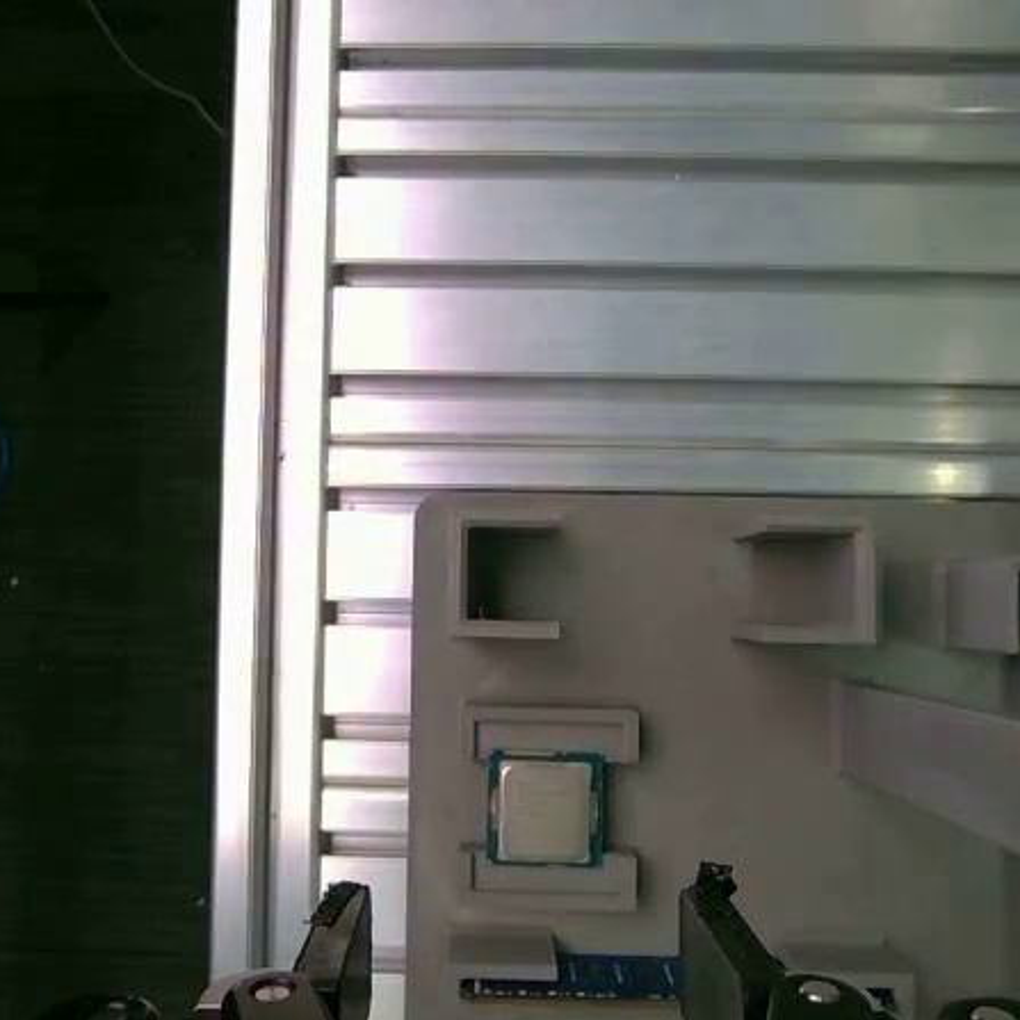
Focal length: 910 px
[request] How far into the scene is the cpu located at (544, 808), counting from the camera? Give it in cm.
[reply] Approximately 29.2 cm.
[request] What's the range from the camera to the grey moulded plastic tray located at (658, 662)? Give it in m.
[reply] Approximately 0.307 m.
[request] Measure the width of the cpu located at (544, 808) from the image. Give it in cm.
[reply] Approximately 3.9 cm.
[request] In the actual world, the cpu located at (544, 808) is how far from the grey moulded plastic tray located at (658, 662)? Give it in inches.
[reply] Approximately 2.5 in.
